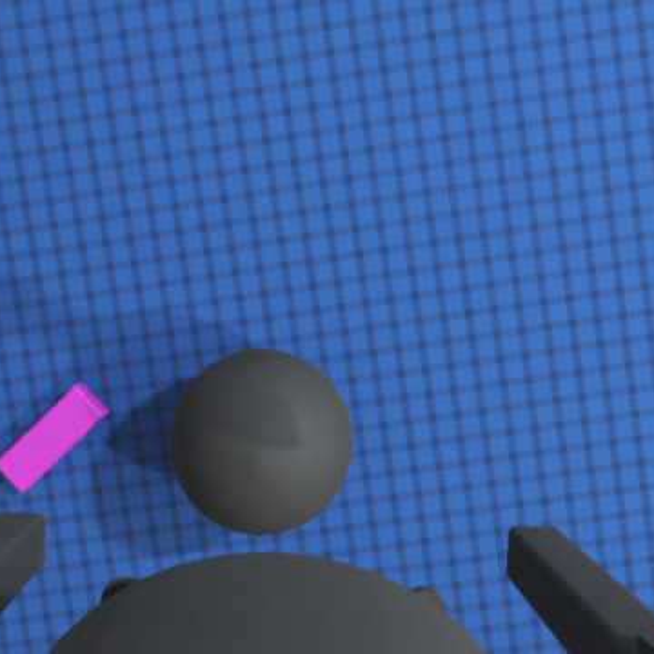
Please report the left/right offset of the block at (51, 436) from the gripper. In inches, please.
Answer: Should be 3.7 inches left.
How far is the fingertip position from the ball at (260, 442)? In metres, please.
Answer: Distance is 0.051 metres.
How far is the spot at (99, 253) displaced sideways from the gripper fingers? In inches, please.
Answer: From here, 3.0 inches left.
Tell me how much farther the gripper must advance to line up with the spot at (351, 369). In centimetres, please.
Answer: Roughly 11.6 centimetres ahead of the tips.
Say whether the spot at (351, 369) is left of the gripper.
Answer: no
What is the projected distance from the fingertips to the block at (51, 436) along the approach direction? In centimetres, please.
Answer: 10.6 centimetres more.
